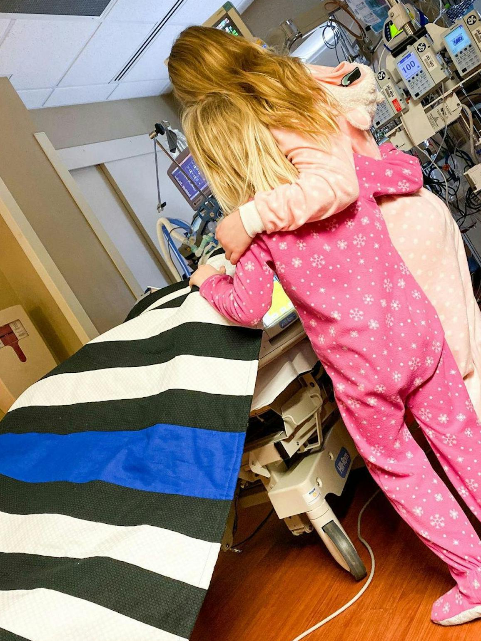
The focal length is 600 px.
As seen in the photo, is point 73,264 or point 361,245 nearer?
point 361,245

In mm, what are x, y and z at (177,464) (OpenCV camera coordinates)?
(-138, 314, 1304)

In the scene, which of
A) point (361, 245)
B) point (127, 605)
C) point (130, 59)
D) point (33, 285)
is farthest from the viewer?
point (130, 59)

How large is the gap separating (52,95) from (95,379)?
383cm

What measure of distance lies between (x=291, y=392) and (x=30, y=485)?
2.45 ft

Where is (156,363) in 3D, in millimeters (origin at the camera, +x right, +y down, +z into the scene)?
(-217, 112, 1548)

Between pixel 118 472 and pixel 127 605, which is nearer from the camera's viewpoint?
pixel 127 605

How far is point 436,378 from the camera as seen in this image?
4.23 feet

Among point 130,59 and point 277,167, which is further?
point 130,59

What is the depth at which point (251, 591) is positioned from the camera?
1887mm

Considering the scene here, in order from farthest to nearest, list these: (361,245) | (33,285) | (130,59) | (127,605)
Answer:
(130,59), (33,285), (361,245), (127,605)

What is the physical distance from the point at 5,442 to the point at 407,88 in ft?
6.50

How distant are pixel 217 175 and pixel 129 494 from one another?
0.72 m

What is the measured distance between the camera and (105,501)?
4.26ft

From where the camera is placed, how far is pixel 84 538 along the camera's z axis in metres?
1.23

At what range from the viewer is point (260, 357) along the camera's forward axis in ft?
5.07

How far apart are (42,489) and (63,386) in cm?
34

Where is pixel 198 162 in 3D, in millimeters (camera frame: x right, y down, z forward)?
(-91, -345, 1319)

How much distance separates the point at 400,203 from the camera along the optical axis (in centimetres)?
139

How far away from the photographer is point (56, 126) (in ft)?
16.3

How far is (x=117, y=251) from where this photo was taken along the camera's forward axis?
4053mm

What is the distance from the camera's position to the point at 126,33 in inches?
177

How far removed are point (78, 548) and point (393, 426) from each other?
27.8 inches
